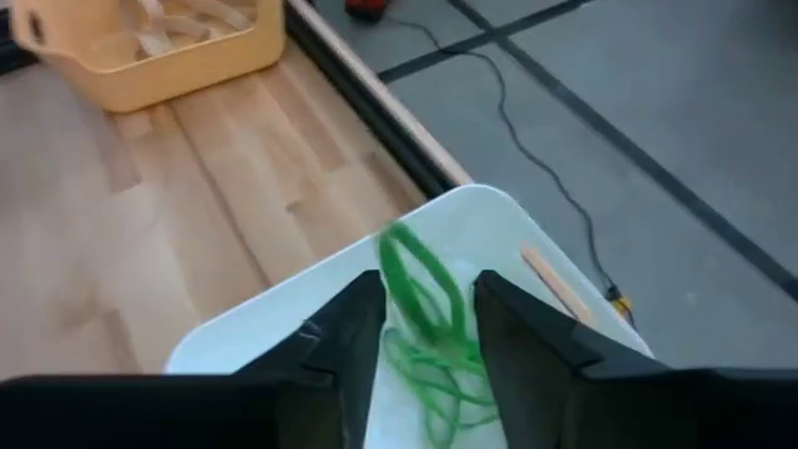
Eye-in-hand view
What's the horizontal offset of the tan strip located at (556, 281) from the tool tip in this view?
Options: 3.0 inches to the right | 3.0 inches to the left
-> 3.0 inches to the right
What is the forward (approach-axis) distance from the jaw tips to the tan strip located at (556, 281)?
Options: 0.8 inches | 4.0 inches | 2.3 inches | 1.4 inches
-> 4.0 inches
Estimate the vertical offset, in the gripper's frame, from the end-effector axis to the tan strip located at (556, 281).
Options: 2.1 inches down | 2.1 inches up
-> 2.1 inches down
